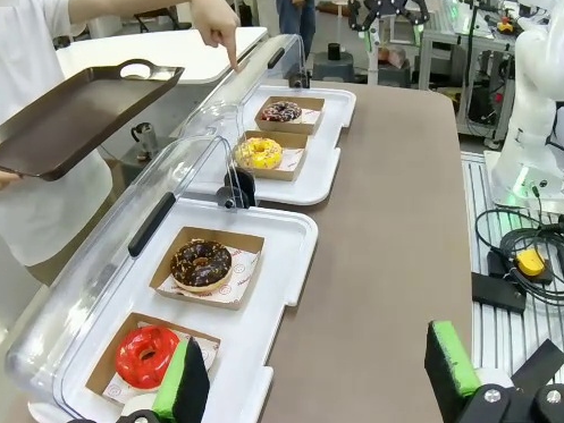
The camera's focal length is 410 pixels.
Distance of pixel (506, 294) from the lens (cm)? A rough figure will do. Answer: 71
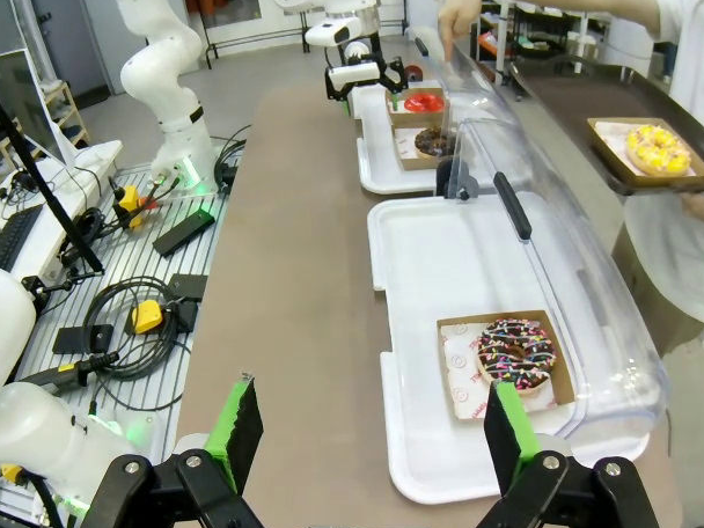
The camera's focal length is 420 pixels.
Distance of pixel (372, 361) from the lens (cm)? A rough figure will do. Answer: 51
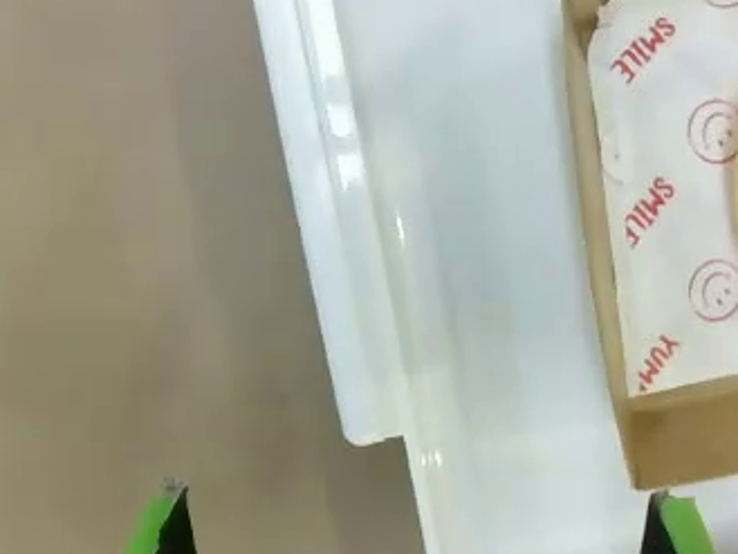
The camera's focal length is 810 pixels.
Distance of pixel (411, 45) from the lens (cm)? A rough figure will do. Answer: 21
